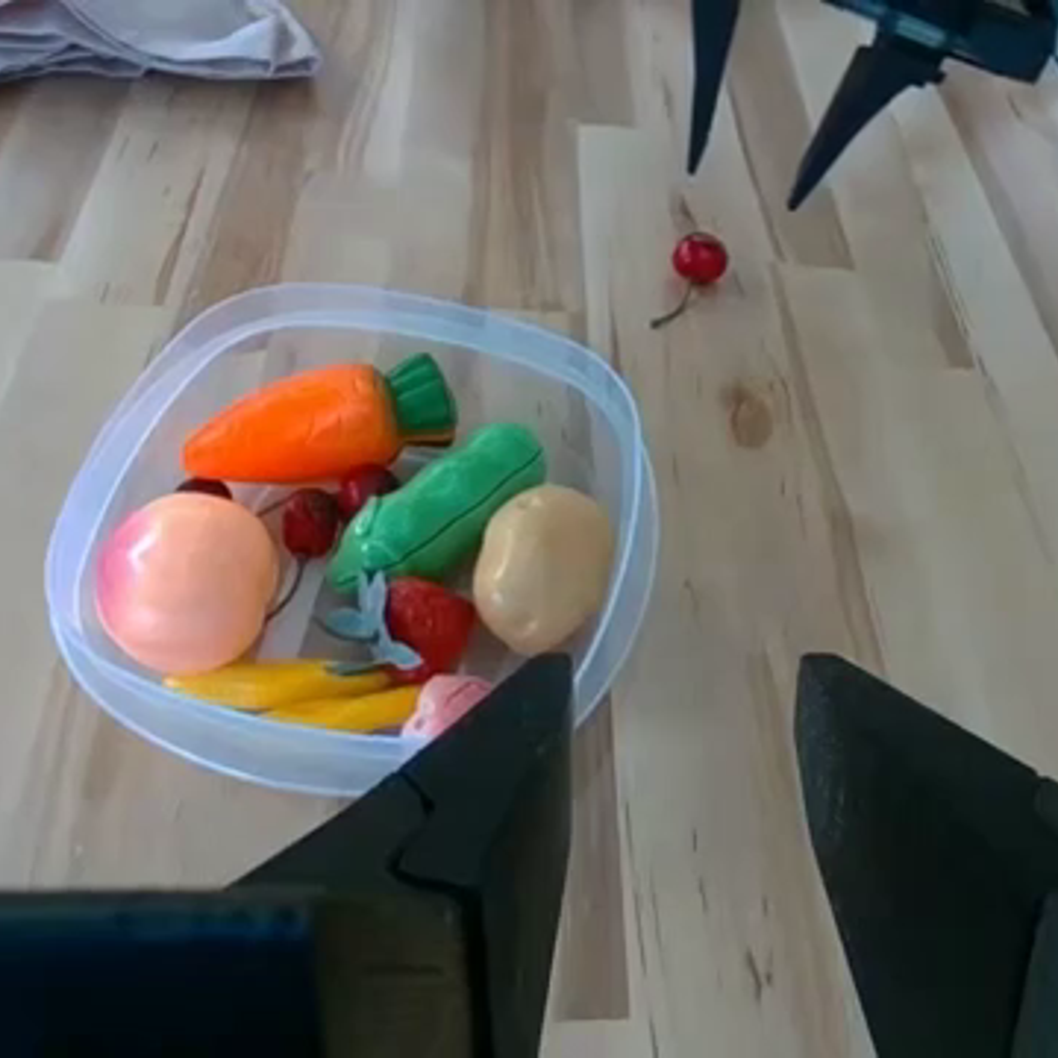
Query: Hauling the green pepper seen at 439,504 over to the peach-pink fruit seen at 186,577, which side of the green pepper seen at 439,504 is the trailing side, left or right?
A: right
B: left
Result: A
Query: If the image were cropped to keep only x < width / 2, would the orange carrot be cut out?
A: no
B: yes
Result: A
Query: Moving the orange carrot away from the photo's centre by pushing: which side is the pusher on, right or left?
A: right
B: left
Result: A
Query: If this photo were flipped top to bottom, which half would the peach-pink fruit seen at 186,577 appear in, right or left?
A: right
B: left
Result: B
